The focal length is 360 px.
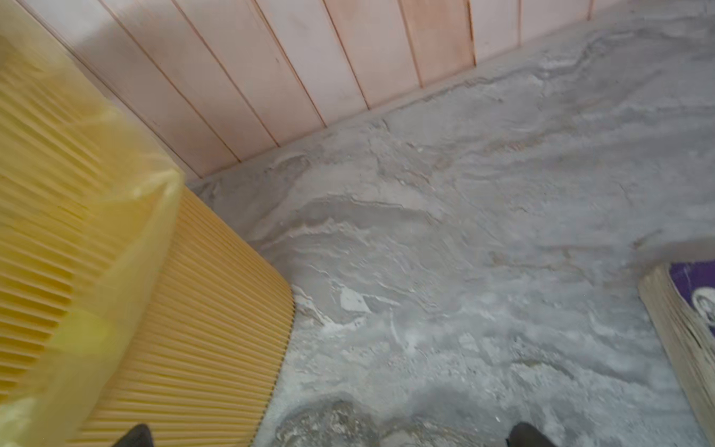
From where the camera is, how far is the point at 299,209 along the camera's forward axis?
42.7 cm

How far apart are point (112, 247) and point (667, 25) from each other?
0.483 meters

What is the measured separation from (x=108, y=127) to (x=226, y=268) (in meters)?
0.117

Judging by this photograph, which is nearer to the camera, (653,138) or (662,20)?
(653,138)

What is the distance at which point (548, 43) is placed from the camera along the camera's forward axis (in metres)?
0.410

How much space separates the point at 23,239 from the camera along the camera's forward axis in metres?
0.136

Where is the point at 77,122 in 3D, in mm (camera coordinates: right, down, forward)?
(-133, -45, 160)

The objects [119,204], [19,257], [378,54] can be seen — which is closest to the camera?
[19,257]

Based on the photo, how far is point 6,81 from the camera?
0.135 meters

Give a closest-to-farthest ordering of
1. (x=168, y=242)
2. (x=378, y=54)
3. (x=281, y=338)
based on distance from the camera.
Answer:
(x=168, y=242)
(x=281, y=338)
(x=378, y=54)

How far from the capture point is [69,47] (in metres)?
0.388

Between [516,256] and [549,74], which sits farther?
[549,74]

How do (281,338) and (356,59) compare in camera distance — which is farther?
(356,59)

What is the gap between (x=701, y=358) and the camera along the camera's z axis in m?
0.221

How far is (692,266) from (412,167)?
0.757 ft

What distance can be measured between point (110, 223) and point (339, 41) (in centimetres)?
33.4

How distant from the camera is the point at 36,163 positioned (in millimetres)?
143

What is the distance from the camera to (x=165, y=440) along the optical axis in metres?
0.223

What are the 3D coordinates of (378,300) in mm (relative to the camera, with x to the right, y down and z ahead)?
(17, 69, 338)

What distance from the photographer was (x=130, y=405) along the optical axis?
0.631 feet

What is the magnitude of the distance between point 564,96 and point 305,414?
373mm

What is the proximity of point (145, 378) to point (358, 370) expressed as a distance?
0.572ft

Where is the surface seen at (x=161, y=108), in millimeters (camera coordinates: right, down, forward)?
(-261, -141, 460)
